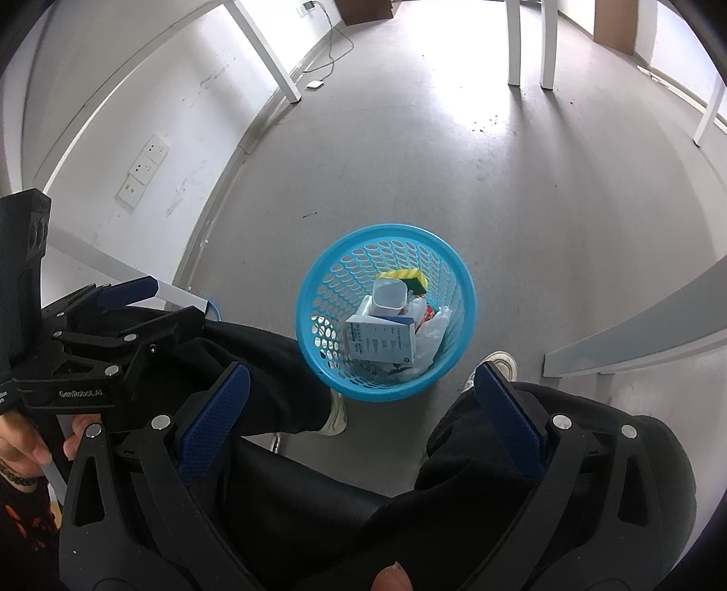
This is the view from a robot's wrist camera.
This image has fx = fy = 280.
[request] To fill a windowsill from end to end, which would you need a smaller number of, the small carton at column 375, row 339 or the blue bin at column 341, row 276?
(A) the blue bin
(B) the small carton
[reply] A
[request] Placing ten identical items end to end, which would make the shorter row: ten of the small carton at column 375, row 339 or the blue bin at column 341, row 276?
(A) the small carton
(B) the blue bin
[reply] A
